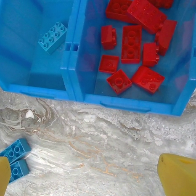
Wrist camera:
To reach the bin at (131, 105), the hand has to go right.
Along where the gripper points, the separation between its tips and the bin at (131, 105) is 14.6 cm.
